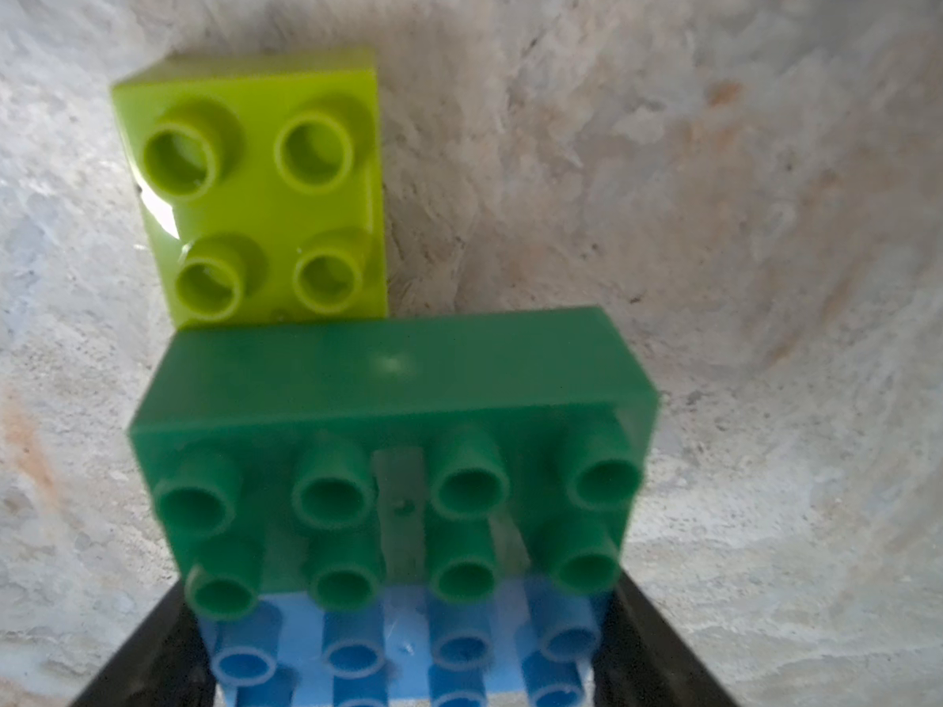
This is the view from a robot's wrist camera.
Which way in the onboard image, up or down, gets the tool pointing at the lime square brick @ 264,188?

Up

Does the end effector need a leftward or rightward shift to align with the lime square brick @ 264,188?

Left

